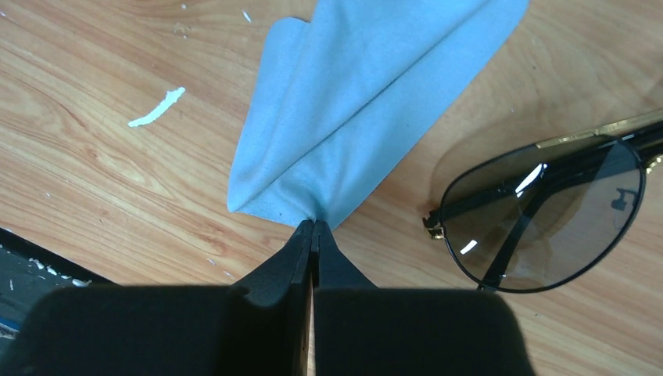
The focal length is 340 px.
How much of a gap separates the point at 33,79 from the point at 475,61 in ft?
0.607

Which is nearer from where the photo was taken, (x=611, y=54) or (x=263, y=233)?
(x=611, y=54)

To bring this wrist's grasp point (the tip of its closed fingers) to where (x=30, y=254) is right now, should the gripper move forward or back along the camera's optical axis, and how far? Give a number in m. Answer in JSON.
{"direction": "forward", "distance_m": 0.044}

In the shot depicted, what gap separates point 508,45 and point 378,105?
0.154 ft

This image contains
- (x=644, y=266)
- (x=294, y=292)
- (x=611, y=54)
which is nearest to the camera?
(x=294, y=292)

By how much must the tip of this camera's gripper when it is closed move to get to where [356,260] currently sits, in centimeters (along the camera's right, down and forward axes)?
(1.9, 1.5, 0.6)

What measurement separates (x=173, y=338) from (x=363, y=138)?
10.9 centimetres

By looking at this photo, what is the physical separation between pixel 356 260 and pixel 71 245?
0.157 m

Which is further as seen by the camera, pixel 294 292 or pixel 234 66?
pixel 234 66

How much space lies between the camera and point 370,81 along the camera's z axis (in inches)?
4.78

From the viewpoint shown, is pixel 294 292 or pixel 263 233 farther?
pixel 263 233

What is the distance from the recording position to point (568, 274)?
12.2 centimetres

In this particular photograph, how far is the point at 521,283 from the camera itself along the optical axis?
0.126m

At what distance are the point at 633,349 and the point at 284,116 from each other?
0.599ft

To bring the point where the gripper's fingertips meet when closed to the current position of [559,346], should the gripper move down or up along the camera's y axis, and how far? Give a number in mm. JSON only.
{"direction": "down", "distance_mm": 55}

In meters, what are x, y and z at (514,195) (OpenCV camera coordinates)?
(0.070, 0.004, 0.125)

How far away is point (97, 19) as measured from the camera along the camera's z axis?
13.3 centimetres

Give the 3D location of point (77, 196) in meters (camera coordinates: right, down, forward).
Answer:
(-0.128, 0.005, 0.170)

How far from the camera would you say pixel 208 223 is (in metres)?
0.162

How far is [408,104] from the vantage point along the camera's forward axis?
124mm

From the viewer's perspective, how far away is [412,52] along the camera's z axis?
0.116 m

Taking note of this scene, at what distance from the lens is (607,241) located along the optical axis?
0.360ft

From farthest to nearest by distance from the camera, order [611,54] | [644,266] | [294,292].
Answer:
[644,266] > [611,54] > [294,292]

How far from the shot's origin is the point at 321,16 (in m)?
0.116

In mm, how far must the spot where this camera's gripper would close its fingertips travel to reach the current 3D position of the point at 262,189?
29

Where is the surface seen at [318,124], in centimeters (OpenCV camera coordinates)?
(-0.4, -2.4, 13.0)

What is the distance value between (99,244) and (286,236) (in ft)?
0.351
